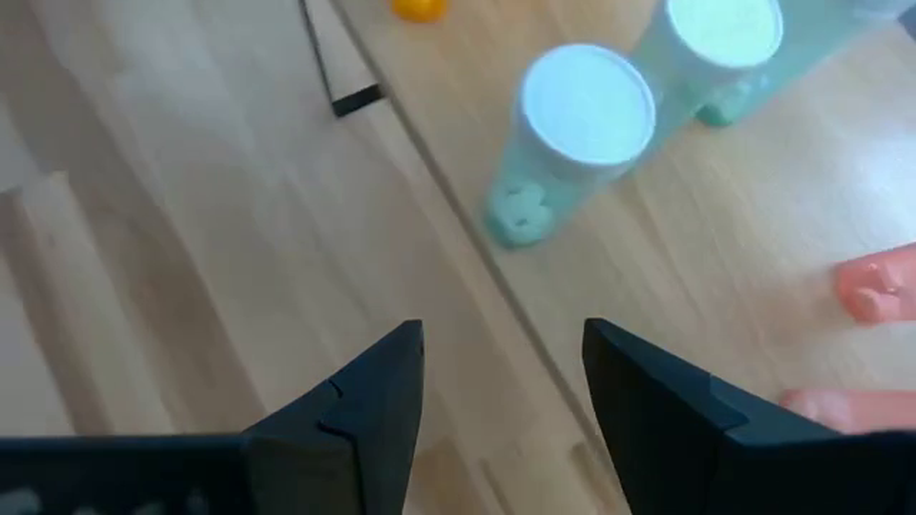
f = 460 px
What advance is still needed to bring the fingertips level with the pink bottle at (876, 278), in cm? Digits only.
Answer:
4.2
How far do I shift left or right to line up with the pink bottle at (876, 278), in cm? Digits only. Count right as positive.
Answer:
+12.2
